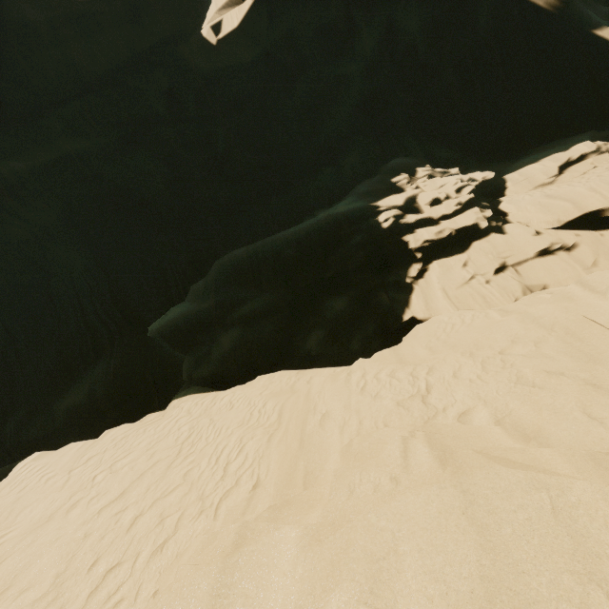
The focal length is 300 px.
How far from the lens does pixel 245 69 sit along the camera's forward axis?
1855cm

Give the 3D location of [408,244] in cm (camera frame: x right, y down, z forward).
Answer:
(477, -277, 1395)

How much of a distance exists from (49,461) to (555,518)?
42.6 feet

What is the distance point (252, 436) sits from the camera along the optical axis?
294 inches

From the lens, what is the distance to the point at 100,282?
21.0 meters

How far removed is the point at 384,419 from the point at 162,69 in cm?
2349

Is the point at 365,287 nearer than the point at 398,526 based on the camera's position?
No

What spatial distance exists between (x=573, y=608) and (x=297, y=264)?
51.2 feet

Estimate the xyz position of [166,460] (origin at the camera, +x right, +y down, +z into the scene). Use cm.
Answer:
(-362, 406, 795)

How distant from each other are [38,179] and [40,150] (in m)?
1.70

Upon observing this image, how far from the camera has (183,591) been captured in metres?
2.33

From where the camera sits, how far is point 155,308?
2033cm

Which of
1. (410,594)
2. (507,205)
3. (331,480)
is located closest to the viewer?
(410,594)

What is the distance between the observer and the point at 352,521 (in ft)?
7.69

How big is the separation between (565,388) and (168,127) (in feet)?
71.8

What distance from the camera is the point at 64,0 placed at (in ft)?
59.2

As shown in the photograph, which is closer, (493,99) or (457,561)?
(457,561)

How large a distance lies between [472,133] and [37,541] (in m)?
25.2

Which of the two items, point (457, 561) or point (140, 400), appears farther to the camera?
point (140, 400)

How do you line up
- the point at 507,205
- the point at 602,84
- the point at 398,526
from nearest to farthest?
the point at 398,526 → the point at 507,205 → the point at 602,84

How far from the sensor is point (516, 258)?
40.7 ft

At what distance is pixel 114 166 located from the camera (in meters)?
19.1

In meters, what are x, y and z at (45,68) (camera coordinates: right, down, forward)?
(-15.04, -13.71, 17.66)
